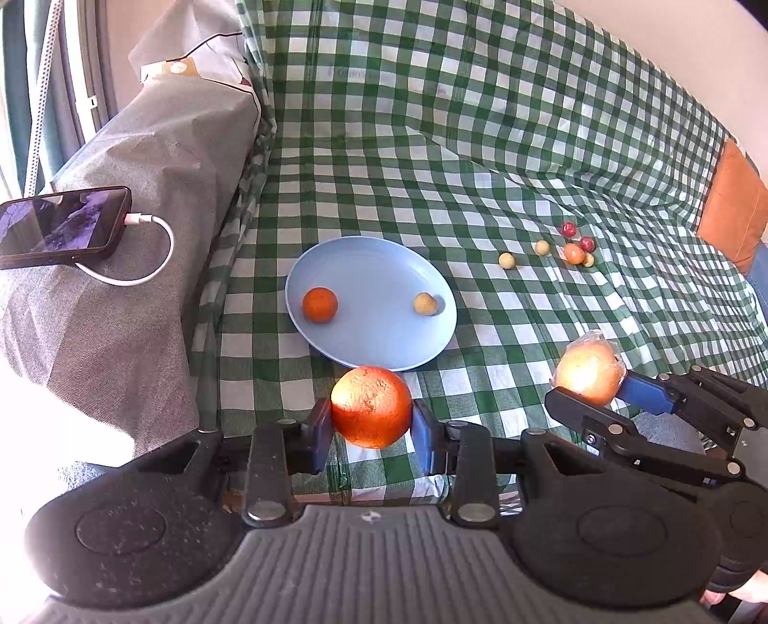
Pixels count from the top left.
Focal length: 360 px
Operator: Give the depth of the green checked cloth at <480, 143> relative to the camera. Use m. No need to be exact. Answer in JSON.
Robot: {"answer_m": 0.68}
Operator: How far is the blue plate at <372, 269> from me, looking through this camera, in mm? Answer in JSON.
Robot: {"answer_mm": 453}
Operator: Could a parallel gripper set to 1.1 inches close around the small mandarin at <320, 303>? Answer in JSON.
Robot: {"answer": false}
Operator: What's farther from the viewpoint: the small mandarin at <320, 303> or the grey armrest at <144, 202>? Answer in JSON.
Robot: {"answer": "small mandarin"}
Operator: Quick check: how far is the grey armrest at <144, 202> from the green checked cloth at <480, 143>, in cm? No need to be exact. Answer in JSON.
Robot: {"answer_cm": 67}
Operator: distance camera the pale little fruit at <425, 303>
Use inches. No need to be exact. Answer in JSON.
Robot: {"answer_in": 16}
